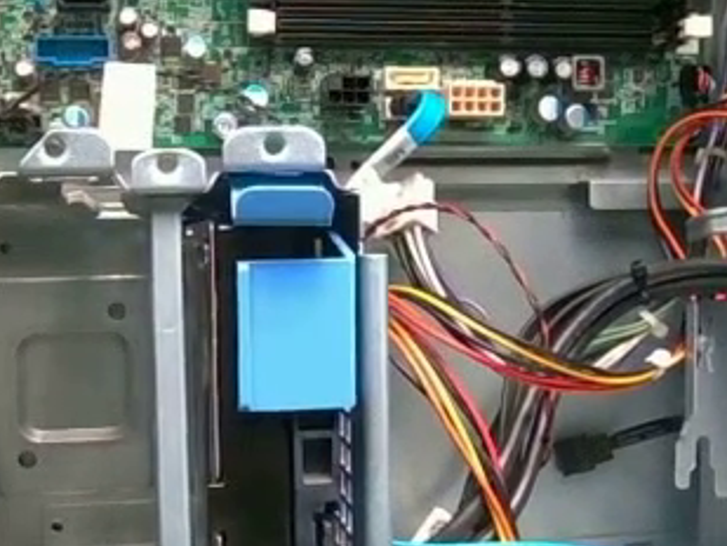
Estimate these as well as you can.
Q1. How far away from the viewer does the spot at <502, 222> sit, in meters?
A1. 0.329m

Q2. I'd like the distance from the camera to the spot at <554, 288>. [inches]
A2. 13.2in

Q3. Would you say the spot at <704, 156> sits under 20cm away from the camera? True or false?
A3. false

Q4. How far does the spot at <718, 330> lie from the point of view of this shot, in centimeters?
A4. 28.8cm

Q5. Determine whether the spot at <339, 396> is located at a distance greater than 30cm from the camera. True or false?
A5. false

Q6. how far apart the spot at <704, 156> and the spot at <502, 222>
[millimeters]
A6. 68mm

